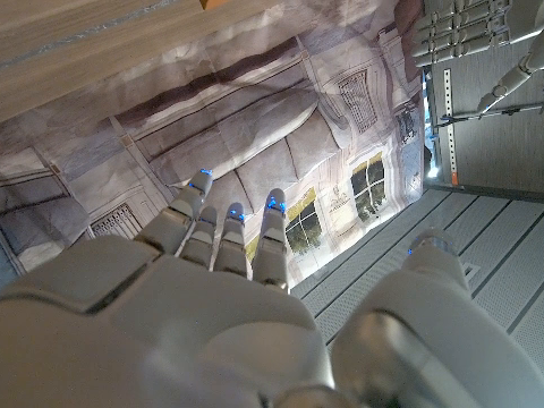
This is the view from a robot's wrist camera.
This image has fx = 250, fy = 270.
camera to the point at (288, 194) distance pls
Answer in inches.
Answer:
Around 32.3 inches
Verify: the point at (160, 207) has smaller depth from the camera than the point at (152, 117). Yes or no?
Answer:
No
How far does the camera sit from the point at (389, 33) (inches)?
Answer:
Around 37.5 inches
